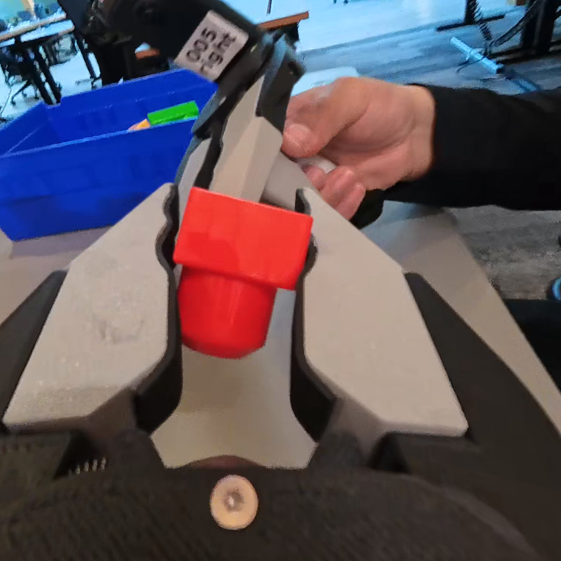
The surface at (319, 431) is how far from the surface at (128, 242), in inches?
approximately 2.4 in

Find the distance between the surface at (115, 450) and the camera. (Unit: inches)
approximately 2.4 in

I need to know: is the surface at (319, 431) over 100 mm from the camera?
no

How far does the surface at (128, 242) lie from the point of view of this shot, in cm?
approximately 9.8 cm

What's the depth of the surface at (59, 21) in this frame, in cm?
approximately 402.9 cm

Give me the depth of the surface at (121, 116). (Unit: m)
approximately 0.508 m

